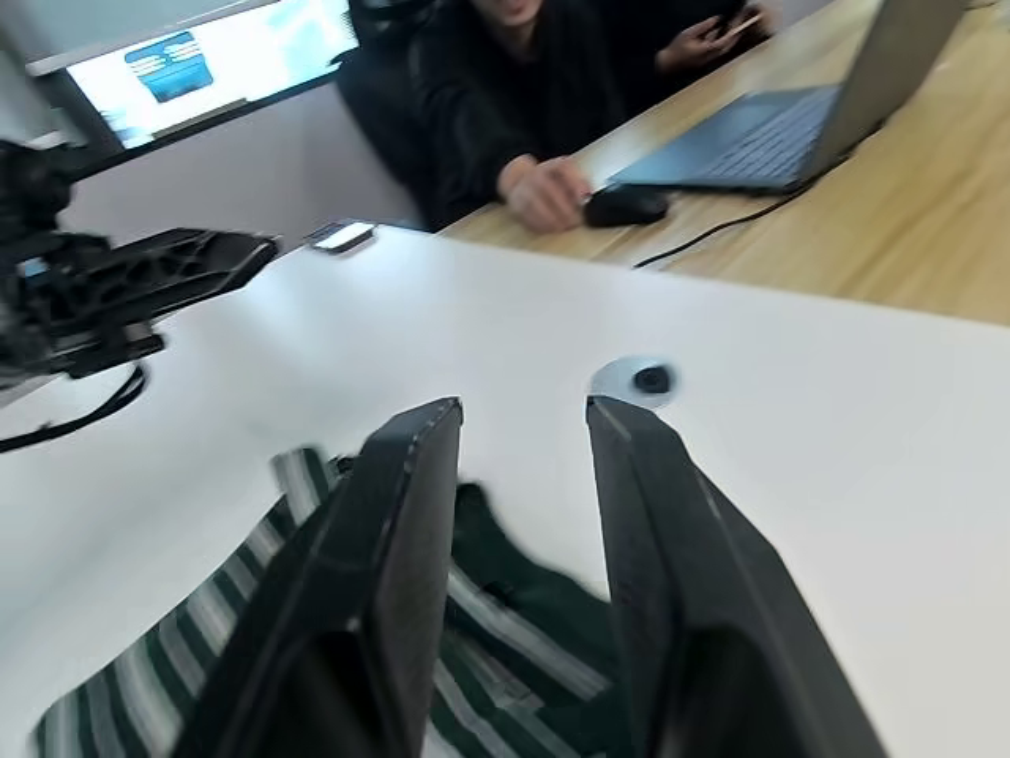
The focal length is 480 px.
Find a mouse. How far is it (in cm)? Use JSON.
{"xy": [633, 209], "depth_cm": 54.1}
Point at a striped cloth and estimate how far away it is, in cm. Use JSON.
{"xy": [527, 656], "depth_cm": 20.2}
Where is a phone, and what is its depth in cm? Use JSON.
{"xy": [338, 237], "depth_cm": 84.4}
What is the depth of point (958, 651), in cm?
16.8
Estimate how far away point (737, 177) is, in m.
0.549
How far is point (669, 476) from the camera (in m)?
0.067
